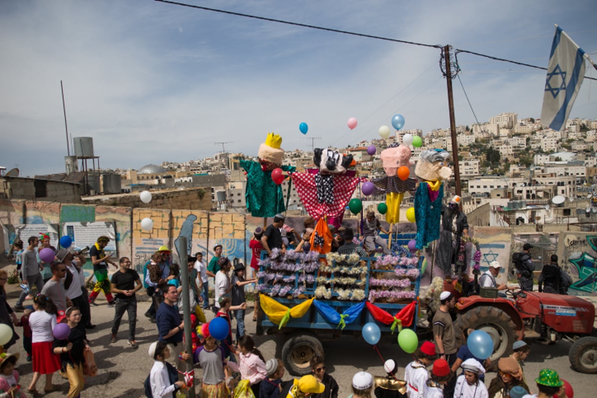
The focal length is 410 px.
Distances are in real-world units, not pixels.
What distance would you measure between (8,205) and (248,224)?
740 centimetres

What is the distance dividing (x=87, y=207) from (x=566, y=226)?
56.3 ft

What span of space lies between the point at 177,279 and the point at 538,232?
11385 mm

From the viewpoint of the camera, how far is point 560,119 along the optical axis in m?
6.40

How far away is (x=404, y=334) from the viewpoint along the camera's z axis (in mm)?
5633

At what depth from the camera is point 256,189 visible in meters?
8.42

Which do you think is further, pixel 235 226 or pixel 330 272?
pixel 235 226

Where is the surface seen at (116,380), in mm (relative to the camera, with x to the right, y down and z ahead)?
(-2791, 2791, 6285)

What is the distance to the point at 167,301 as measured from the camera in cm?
559

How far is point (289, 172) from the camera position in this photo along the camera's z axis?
820 centimetres

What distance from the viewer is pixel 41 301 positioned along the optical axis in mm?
5629

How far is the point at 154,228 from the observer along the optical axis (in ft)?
37.2

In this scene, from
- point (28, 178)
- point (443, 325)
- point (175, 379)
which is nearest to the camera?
point (175, 379)

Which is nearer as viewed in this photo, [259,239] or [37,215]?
[259,239]

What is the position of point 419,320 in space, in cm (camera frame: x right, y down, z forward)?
(251, 251, 849)

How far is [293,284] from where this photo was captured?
21.4 feet

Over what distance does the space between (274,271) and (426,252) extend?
237 inches

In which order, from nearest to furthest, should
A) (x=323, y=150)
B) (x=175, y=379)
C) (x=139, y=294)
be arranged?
(x=175, y=379), (x=323, y=150), (x=139, y=294)

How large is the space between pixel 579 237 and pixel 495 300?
6.29 m

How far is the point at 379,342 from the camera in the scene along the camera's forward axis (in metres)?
6.82

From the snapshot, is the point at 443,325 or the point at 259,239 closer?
the point at 443,325

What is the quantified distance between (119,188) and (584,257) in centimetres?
2163

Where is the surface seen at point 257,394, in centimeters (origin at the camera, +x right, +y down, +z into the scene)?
(-49, 235, 493)
